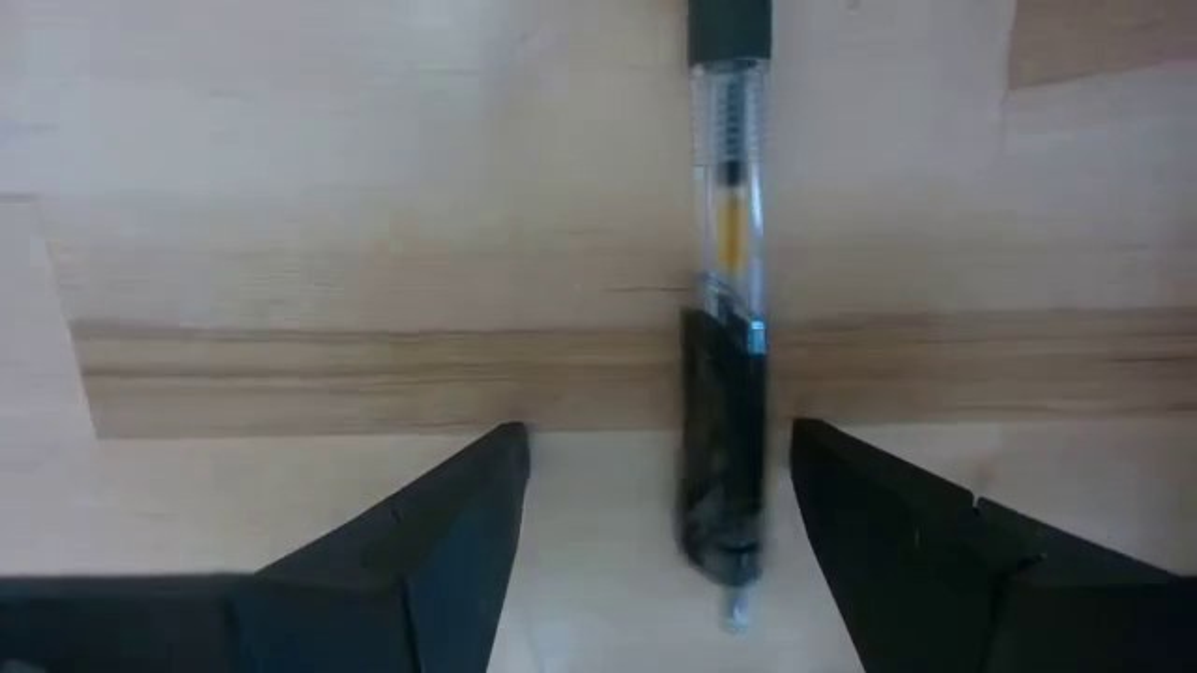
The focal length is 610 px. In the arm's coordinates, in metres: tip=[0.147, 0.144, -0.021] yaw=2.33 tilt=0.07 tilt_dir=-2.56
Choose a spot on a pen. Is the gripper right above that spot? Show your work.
Pen: pixel (722, 374)
Where the gripper would land: (659, 443)
Offset right in the image ≈ 0.009 m
Offset up in the image ≈ 0.015 m
Image right, in the arm's axes = (cos(yaw), sin(yaw)) = (cos(2.33), sin(2.33)) = (-0.688, 0.725)
Image up, in the arm's axes = (-sin(yaw), cos(yaw)) = (-0.725, -0.688)
Move = offset right × image right + offset up × image up = 0.009 × (-0.688, 0.725) + 0.015 × (-0.725, -0.688) = (-0.017, -0.004) m
New position = tip + move = (0.147, 0.144) + (-0.017, -0.004) = (0.130, 0.140) m
Length of the move = √((-0.017)² + (-0.004)²) = 0.017 m
Lined up (within 0.02 m)? 0.017 < 0.02, so yes
